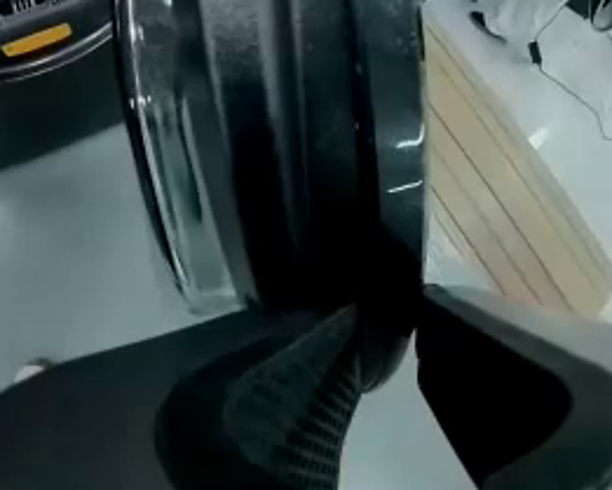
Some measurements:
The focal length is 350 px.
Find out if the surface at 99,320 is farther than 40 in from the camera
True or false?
false

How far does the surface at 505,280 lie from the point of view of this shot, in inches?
35.2 in

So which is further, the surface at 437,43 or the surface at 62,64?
the surface at 437,43

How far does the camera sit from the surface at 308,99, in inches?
3.1 in

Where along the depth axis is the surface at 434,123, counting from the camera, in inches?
37.5 in

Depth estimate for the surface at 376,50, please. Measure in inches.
2.7 in

